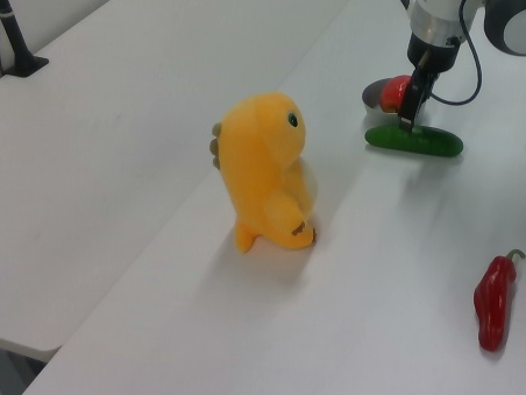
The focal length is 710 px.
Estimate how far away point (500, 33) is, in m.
0.891
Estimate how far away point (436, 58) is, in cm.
103.2
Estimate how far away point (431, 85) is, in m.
1.080
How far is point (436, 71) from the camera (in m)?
1.050
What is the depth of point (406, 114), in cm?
107.3
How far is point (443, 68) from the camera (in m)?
1.049
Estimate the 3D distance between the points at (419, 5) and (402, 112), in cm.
17.0
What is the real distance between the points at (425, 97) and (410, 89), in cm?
4.8
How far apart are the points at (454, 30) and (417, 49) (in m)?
0.070
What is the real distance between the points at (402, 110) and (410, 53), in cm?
8.6
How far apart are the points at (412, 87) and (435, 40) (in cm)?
8.2
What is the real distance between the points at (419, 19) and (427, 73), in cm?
9.2
